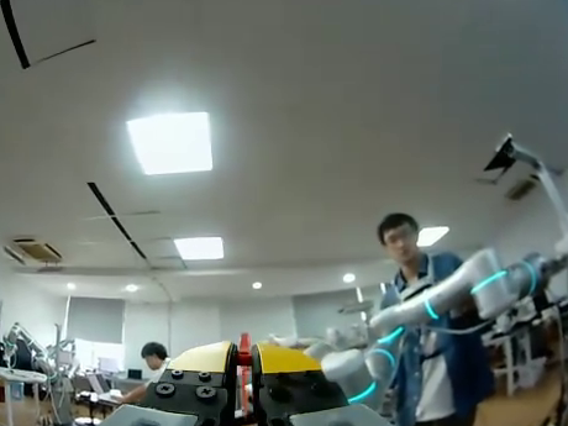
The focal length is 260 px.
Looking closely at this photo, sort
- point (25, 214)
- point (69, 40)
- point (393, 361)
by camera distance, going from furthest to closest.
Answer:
point (25, 214), point (69, 40), point (393, 361)

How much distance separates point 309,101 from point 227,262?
2.781m

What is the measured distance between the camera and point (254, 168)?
218.1 cm

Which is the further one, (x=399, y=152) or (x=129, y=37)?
(x=399, y=152)

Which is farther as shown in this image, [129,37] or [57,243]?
[57,243]

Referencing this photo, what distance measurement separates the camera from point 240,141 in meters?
1.902

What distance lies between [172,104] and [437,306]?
5.752ft

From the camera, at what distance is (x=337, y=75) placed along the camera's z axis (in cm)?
151.1

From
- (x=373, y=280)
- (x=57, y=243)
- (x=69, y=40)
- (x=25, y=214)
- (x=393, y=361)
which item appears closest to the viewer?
(x=393, y=361)

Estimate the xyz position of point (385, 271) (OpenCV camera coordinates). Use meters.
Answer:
(2.122, 1.148, 5.014)

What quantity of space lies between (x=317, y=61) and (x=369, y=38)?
1.207 feet

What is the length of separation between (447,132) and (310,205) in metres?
1.632

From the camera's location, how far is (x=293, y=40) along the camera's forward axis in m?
1.265

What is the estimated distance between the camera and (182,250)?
313.6 cm

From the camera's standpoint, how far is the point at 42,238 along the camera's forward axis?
2.404 meters

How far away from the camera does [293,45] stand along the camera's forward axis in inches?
50.88

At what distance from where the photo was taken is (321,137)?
198.3 cm

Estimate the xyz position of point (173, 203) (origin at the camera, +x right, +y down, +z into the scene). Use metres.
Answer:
(-1.071, -0.107, 2.393)

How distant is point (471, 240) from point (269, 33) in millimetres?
5987

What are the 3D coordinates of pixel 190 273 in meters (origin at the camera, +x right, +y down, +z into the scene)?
(-1.400, 0.915, 3.708)

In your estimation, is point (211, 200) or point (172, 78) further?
point (211, 200)

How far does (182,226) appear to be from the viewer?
276.4 centimetres

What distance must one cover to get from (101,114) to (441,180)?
3.372 metres
